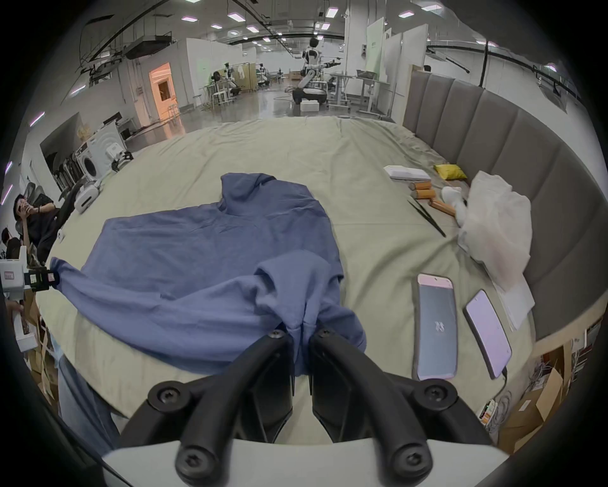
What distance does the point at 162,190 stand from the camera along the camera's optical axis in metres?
0.405

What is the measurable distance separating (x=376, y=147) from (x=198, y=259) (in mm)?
612

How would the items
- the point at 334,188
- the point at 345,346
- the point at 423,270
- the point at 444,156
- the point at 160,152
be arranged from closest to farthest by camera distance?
the point at 345,346 < the point at 423,270 < the point at 334,188 < the point at 444,156 < the point at 160,152

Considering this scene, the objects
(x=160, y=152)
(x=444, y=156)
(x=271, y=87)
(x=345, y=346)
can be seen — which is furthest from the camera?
(x=271, y=87)

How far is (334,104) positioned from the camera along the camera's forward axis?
287.2 centimetres

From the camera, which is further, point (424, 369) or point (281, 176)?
point (281, 176)

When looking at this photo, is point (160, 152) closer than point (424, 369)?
No

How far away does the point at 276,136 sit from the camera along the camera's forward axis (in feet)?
1.936

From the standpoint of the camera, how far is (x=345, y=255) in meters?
0.279

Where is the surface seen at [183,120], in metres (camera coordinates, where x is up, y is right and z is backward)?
(3.398, -3.343, -3.447)

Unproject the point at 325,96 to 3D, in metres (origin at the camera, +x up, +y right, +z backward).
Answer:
(2.965, 0.423, -2.823)

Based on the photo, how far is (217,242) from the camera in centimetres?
29.1

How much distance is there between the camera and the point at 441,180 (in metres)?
0.423

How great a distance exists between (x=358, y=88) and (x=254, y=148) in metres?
4.672

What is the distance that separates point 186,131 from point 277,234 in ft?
13.269

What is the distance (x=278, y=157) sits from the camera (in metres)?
0.476

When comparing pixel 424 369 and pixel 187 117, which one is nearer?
pixel 424 369

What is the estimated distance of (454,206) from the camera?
343 mm

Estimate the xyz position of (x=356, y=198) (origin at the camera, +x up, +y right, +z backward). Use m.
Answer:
(0.095, 0.109, -0.361)

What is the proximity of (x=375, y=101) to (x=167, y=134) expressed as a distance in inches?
186.05

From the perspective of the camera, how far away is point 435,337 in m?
0.191

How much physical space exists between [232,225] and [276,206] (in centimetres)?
9.0

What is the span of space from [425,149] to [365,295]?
68.5 cm
